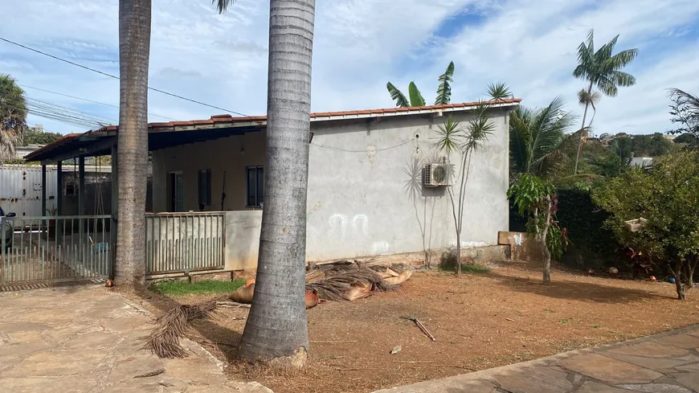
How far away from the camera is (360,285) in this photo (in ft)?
29.8

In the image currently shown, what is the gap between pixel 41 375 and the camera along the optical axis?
15.8ft

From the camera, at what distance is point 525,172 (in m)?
18.0

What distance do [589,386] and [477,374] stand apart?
1.00 metres

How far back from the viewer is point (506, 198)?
13984 mm

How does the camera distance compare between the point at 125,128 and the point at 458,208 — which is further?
the point at 458,208

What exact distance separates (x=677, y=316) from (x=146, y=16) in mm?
9911

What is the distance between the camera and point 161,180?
59.0 ft

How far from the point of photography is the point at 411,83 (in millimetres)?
17859

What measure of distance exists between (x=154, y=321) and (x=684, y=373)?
612 centimetres

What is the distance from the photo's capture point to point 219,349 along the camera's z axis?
18.9ft

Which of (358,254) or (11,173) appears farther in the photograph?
(11,173)

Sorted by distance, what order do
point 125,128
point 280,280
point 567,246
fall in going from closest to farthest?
point 280,280
point 125,128
point 567,246

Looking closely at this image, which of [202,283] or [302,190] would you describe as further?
[202,283]

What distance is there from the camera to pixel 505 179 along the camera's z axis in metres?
14.0

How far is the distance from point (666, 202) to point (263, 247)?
7.13m

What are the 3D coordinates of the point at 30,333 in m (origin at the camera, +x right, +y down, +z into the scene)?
(-3.78, 1.63, 6.20)

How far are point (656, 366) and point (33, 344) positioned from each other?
669cm

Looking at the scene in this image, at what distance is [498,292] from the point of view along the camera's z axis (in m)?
9.83

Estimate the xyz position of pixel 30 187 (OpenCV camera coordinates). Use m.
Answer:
(-12.28, -0.34, 20.16)

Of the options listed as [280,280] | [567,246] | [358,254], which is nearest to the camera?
[280,280]

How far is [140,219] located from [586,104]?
22.2 meters

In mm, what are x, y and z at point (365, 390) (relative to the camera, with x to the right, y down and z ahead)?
(143, 1690, 4547)
